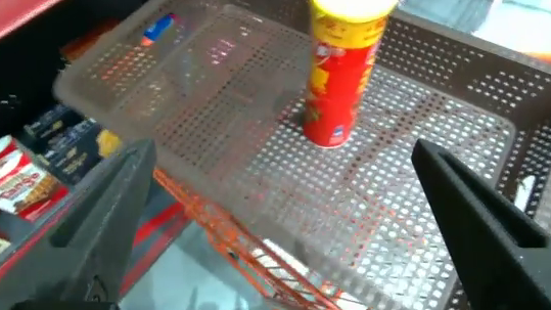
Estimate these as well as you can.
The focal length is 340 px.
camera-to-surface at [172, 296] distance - 1.040 m.
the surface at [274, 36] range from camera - 0.526 m.
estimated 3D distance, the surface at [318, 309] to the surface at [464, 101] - 0.342 m.
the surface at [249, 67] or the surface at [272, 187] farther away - The surface at [249, 67].
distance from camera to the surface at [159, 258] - 1.081 m.
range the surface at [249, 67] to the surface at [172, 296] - 0.846 m.
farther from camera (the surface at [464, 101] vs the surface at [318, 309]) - The surface at [464, 101].
